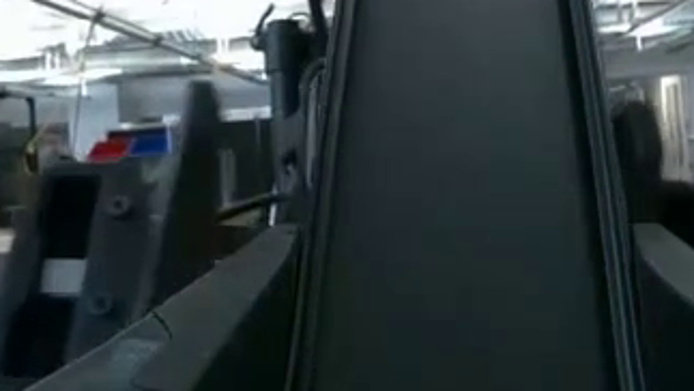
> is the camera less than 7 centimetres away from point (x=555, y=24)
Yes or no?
no
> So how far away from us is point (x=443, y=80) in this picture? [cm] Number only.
10.5
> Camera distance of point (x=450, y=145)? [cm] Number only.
10.0
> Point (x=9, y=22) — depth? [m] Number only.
4.550
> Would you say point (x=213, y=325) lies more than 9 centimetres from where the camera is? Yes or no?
no
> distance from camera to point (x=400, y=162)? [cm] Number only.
10.0
